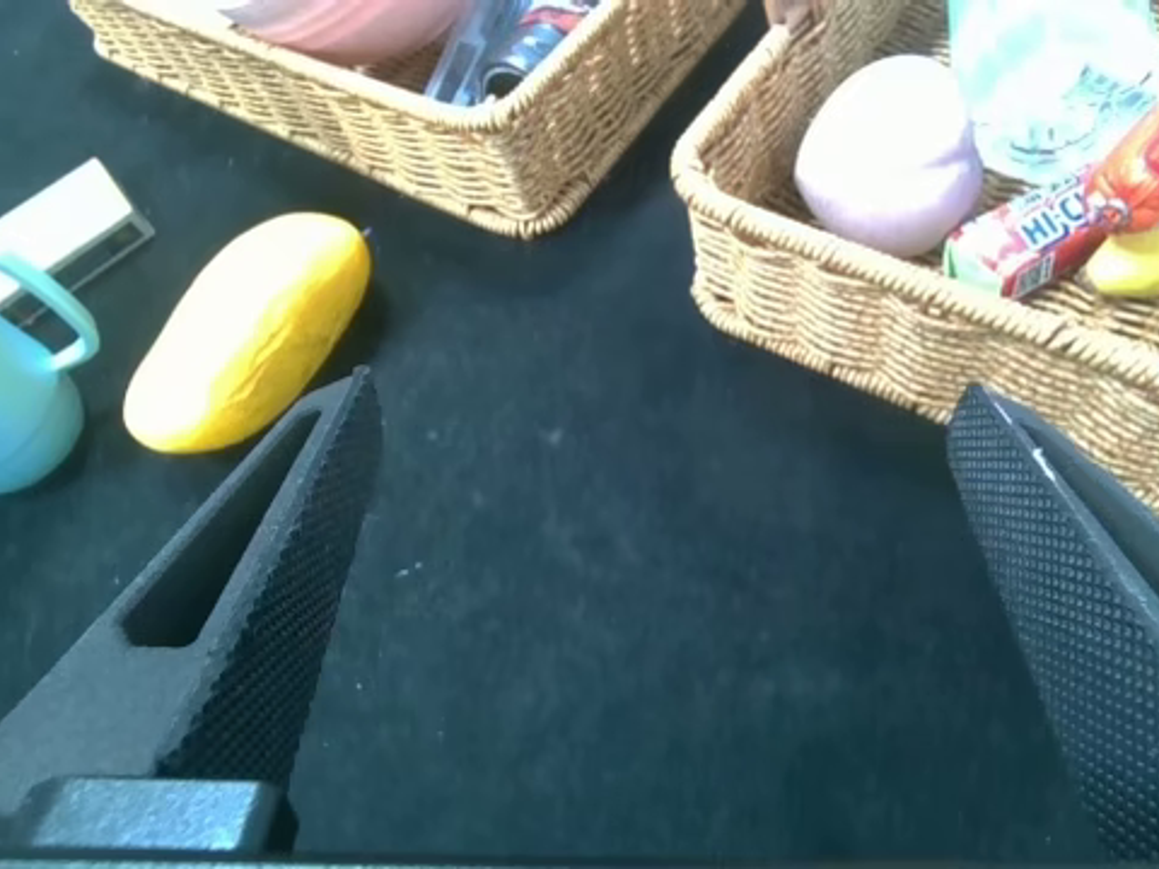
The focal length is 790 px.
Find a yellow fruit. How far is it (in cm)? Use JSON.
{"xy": [276, 293], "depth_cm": 30.9}
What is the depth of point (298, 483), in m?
0.098
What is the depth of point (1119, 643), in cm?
8.1
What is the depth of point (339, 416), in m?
0.108
